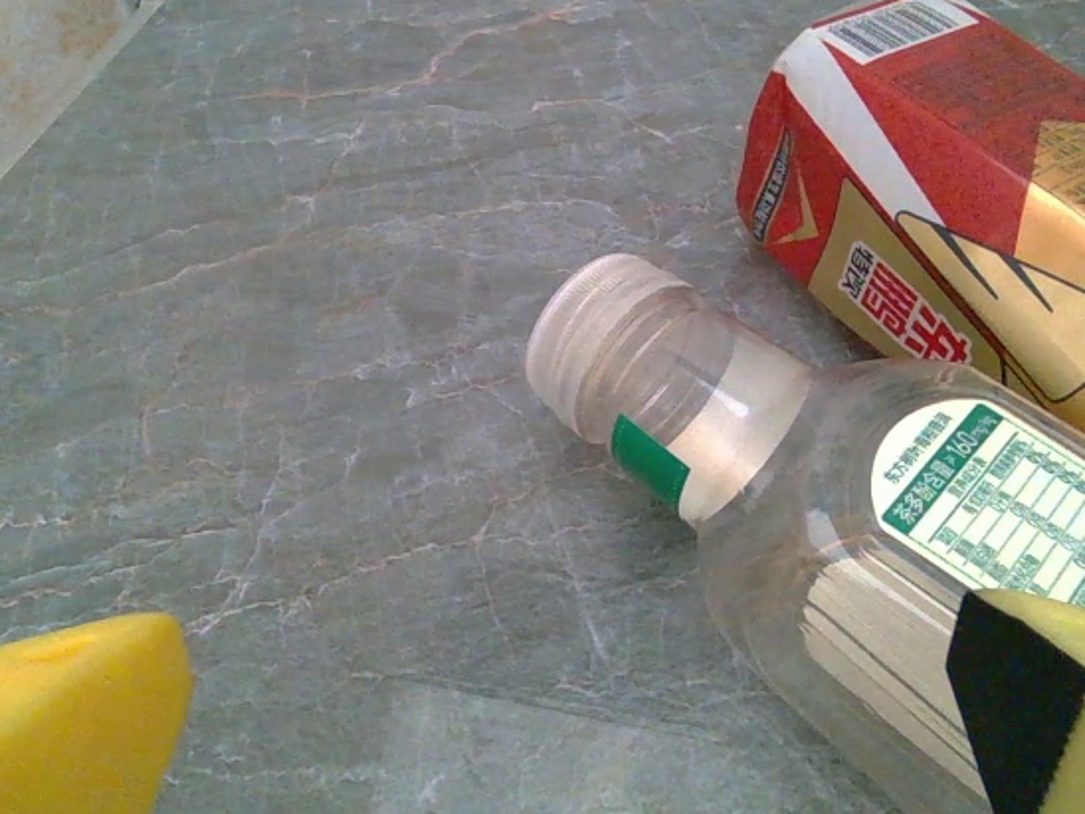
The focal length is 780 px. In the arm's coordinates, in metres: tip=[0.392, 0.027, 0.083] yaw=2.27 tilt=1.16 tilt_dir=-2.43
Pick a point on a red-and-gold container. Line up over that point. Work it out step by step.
Red-and-gold container: at (983, 203)
Where the gripper would land: (584, 772)
Gap right in the image: about 0.083 m
Gap up in the image: about 0.087 m
Image right, in the arm's axes = (cos(yaw), sin(yaw)) = (cos(2.27), sin(2.27)) = (-0.644, 0.765)
Image up, in the arm's axes = (-sin(yaw), cos(yaw)) = (-0.765, -0.644)
Move = gap right * image right + gap up * image up = 0.083 * (-0.644, 0.765) + 0.087 * (-0.765, -0.644) = (-0.120, 0.007) m
Target = tip + move = (0.392, 0.027) + (-0.120, 0.007) = (0.272, 0.034) m
Length of the move = sqrt((-0.120)^2 + 0.007^2) = 0.120 m
Lined up to begin with (within 0.02 m)? 0.120 >= 0.02, so no
